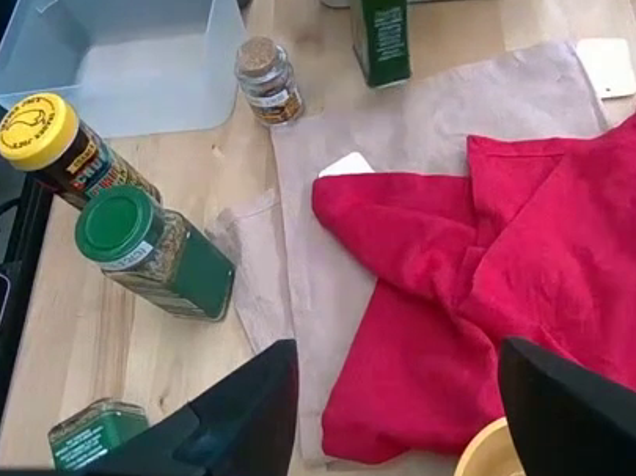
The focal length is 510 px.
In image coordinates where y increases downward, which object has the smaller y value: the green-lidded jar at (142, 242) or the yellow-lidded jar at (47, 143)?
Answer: the yellow-lidded jar
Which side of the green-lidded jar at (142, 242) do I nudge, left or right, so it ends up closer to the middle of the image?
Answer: left
